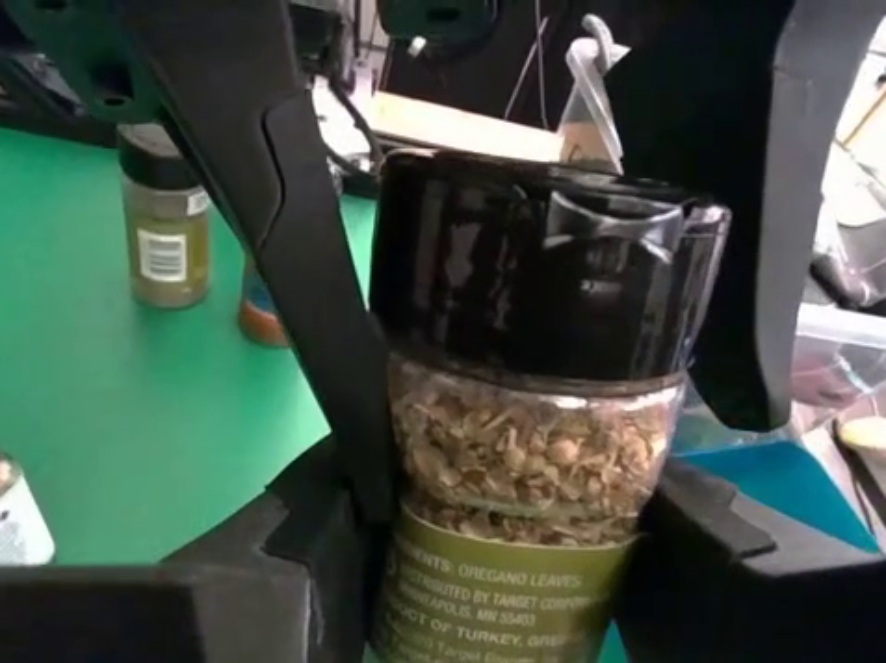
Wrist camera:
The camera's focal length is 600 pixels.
jaw alignment to the dark-lidded oregano jar at (537,402) - right 0.002 metres, up 0.026 metres
